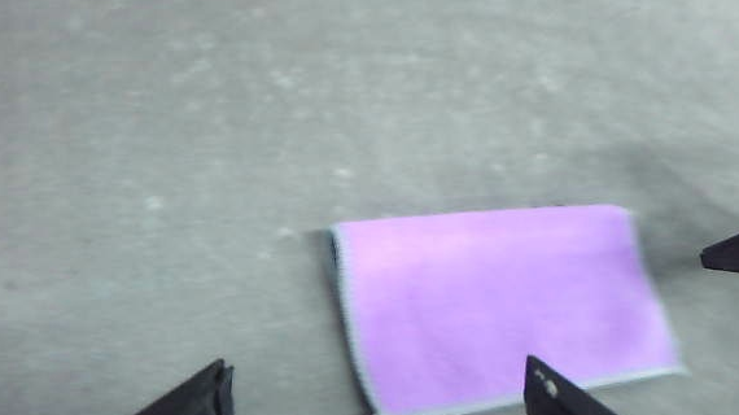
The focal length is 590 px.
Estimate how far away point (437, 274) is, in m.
0.37
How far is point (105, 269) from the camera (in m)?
0.32
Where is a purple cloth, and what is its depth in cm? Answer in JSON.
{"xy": [451, 296], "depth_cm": 37.0}
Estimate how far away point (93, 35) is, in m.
0.40
